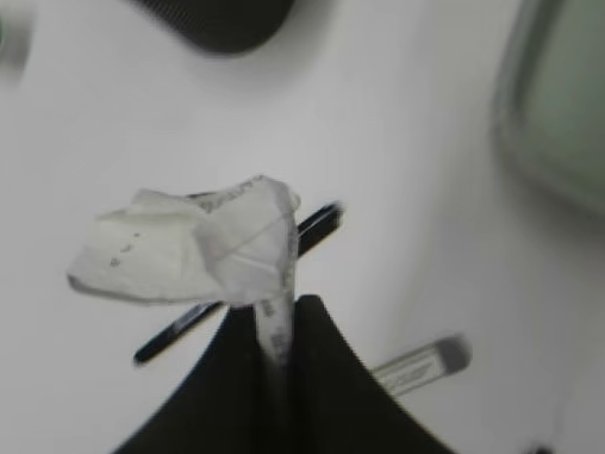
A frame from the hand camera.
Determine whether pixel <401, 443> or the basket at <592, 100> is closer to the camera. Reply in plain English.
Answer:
Pixel <401, 443> is closest.
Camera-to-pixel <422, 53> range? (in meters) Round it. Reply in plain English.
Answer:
Estimated at 0.30 m.
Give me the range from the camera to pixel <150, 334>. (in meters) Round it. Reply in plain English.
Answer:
I'd estimate 0.33 m.
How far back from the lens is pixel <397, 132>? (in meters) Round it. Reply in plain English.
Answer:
About 0.30 m.
